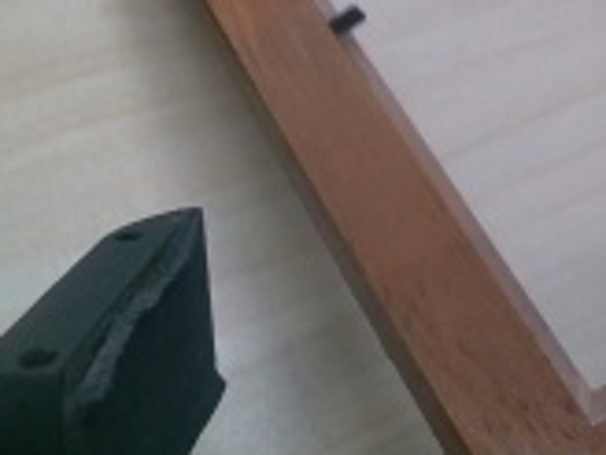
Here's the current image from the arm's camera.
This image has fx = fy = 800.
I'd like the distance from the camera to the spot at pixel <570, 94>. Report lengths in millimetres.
Roughly 182 millimetres
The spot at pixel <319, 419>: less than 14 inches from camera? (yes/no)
Yes
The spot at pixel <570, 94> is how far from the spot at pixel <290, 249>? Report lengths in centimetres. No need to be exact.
Roughly 8 centimetres
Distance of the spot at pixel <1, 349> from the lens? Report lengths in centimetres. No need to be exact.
Roughly 7 centimetres
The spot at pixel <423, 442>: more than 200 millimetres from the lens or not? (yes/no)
No
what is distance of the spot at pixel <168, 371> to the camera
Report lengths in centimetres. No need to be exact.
Roughly 8 centimetres
